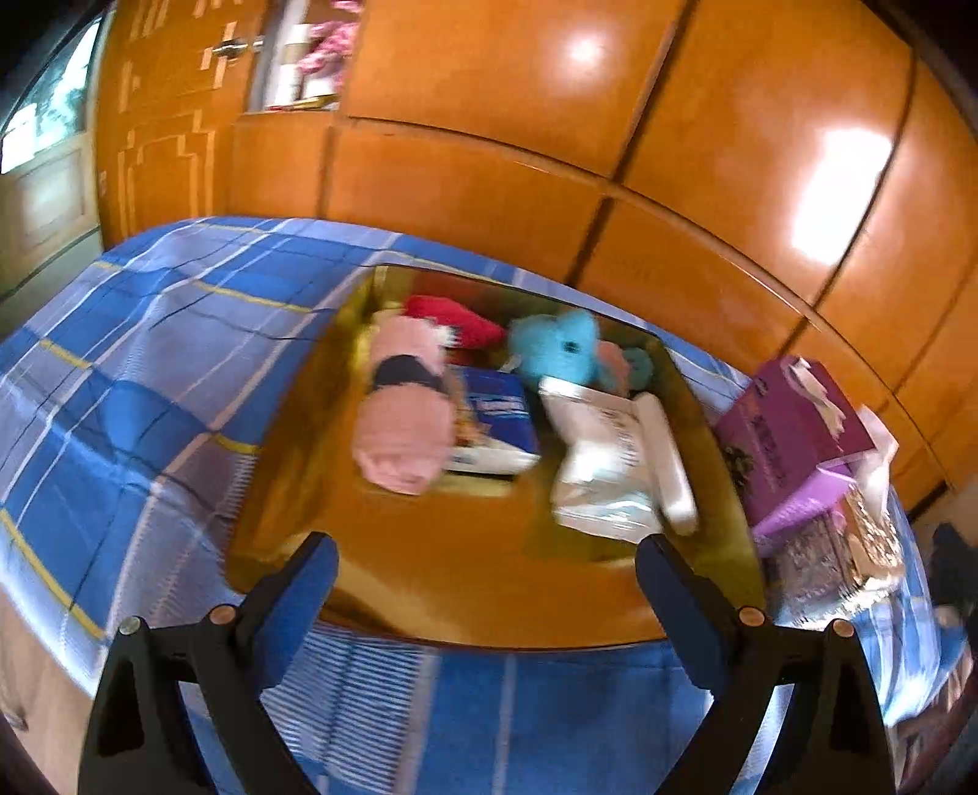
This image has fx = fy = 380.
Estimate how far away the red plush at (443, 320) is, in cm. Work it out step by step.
Actual span ≈ 7.6 cm
Opposite edges: (408, 300), (490, 346)
Span in the image = √((490 − 408)² + (346 − 300)²) = 94 px
Distance = focal length × actual span / span in the image = 380 × 7.6 / 94 = 30.7 cm
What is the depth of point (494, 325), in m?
0.299
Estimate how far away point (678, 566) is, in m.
0.086
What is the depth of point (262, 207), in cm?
46.3
